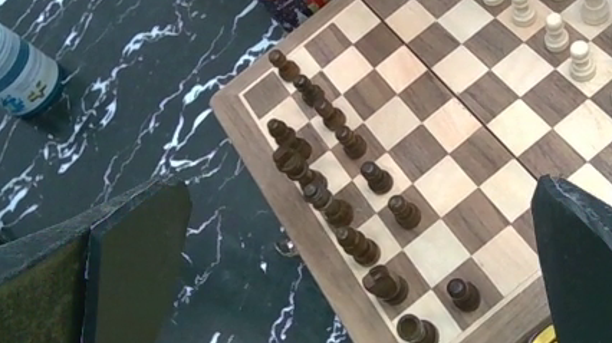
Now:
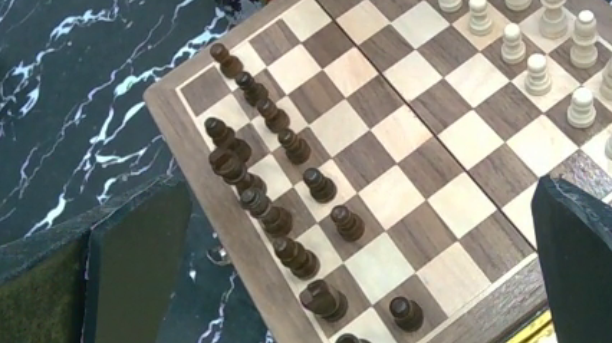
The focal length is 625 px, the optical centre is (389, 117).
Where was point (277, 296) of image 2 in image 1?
[342, 282]
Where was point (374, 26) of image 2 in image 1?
[421, 24]
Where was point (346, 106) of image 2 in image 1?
[398, 102]
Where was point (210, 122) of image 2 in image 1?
[272, 124]
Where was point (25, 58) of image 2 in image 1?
[101, 74]
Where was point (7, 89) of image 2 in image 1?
[88, 104]
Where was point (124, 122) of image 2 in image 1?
[193, 128]
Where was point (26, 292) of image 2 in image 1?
on the gripper
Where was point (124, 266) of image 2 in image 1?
on the gripper
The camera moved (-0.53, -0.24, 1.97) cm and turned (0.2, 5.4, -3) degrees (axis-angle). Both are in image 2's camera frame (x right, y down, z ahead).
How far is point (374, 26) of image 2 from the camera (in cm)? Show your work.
Same point in image 1: (421, 24)
Lens distortion: small
With the camera's turn undone = (421, 24) rotated by (-0.2, -5.4, 3) degrees = (367, 27)
Parallax in x = 367 - 374 = -7 px, too small to triangulate
Depth ~ 43.3 cm
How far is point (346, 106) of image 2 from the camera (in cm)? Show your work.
Same point in image 1: (398, 102)
Lens distortion: small
With the camera's turn undone = (398, 102) rotated by (-0.2, -5.4, 3) degrees = (340, 103)
Parallax in x = 340 - 346 = -6 px, too small to triangulate
Depth ~ 40.6 cm
